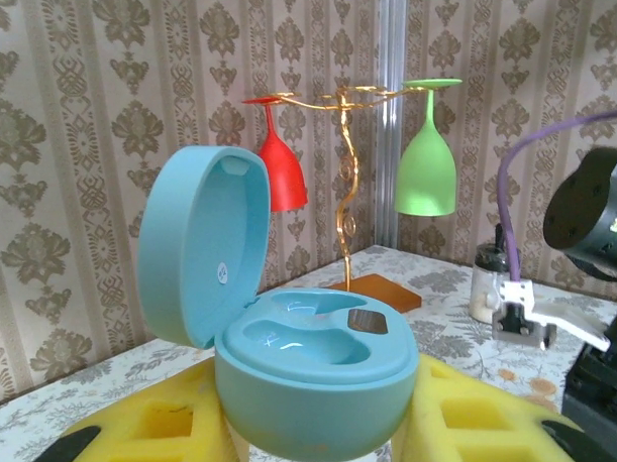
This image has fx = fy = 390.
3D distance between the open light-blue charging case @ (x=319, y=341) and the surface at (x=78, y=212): 50 cm.
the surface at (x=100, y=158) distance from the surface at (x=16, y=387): 29 cm.
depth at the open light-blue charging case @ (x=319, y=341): 8 cm.
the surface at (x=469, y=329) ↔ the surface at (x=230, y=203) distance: 56 cm.
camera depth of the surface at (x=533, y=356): 50 cm.
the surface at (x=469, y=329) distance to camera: 57 cm.
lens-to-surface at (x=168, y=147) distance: 56 cm.
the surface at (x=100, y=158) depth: 49 cm.
